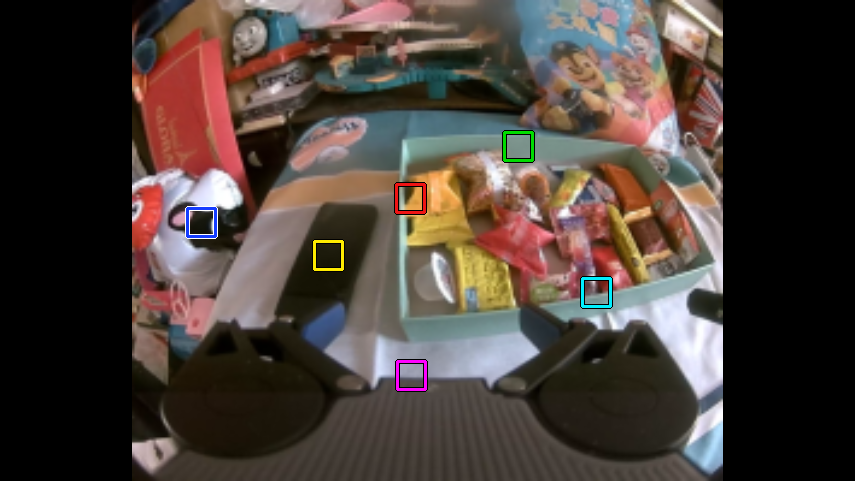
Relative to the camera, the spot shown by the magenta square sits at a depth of 21.4 cm.
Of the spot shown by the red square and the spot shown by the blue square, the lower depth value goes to the spot shown by the red square.
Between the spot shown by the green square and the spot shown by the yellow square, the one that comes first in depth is the spot shown by the yellow square.
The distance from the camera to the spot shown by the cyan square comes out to 23.9 cm.
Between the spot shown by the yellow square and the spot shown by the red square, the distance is 10.9 cm.
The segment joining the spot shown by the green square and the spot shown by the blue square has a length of 52.0 cm.
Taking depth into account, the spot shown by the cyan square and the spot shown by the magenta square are 19.6 cm apart.
